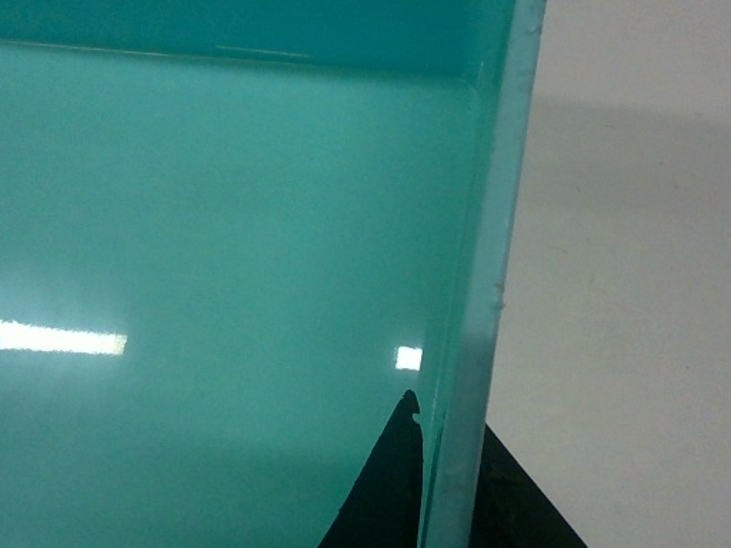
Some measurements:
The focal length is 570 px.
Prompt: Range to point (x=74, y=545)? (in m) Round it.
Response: 0.16

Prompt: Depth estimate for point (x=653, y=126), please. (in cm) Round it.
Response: 18

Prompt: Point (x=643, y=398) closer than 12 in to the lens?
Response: Yes.

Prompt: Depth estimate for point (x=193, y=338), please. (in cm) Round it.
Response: 17

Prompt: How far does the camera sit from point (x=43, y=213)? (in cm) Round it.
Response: 18

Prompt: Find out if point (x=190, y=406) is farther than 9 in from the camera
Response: No.

